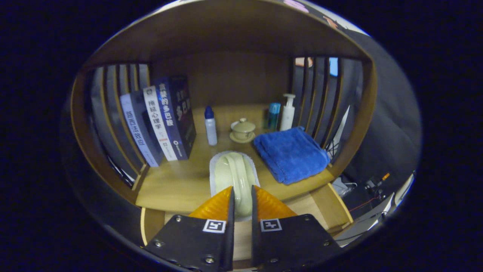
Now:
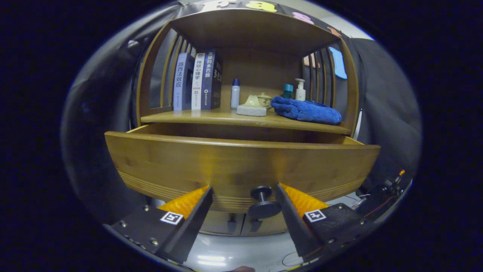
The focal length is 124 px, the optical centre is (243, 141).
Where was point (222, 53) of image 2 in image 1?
[184, 65]
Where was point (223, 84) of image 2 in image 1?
[194, 108]
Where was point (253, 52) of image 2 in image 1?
[226, 55]
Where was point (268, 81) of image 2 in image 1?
[248, 94]
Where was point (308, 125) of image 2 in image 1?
[294, 195]
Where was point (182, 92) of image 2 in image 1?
[150, 147]
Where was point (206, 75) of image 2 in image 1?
[169, 123]
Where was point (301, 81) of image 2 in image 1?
[290, 97]
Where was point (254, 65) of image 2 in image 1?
[229, 74]
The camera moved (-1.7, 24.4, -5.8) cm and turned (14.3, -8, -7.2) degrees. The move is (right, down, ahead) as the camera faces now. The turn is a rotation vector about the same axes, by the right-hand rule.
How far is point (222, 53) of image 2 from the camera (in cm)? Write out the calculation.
Match in image 1: (184, 65)
Lens distortion: too large to triangulate
Depth by eye ≈ 43.5 cm
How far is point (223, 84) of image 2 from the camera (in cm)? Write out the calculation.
Match in image 1: (194, 108)
Lens distortion: too large to triangulate
Depth by eye ≈ 49.3 cm
